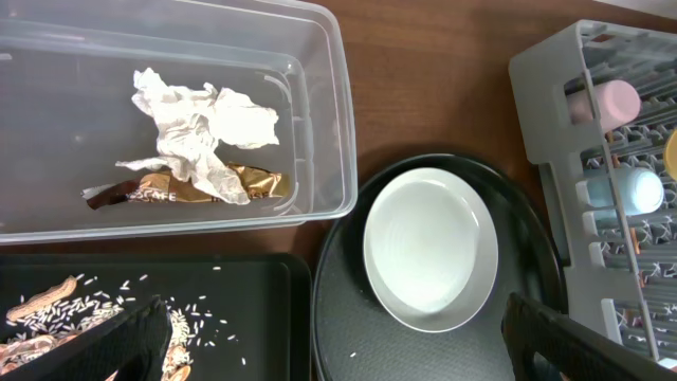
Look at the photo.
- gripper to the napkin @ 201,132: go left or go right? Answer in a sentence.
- I'd say left.
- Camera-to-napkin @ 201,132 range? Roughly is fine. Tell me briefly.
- About 31 cm from the camera.
